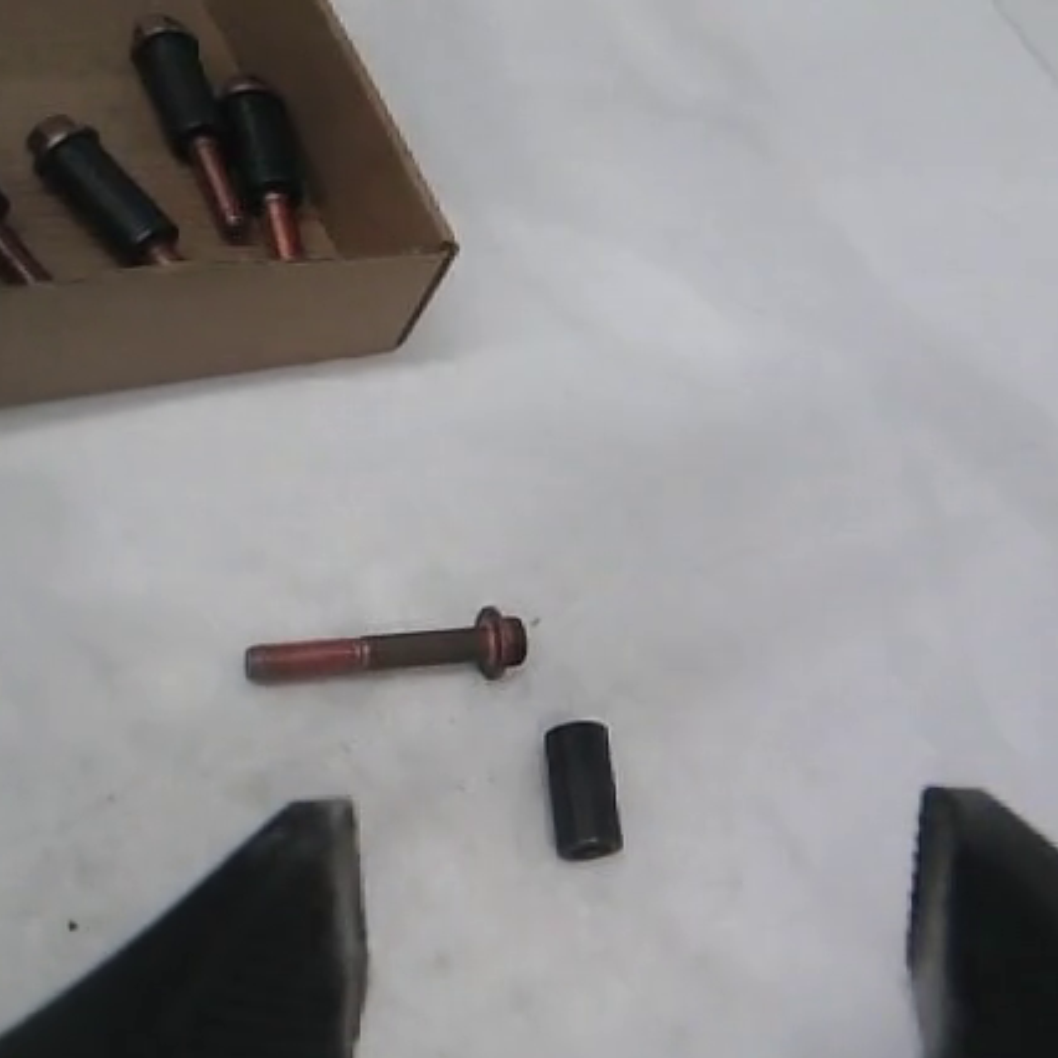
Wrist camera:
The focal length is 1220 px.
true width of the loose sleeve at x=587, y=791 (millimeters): 17
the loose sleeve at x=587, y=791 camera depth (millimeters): 319
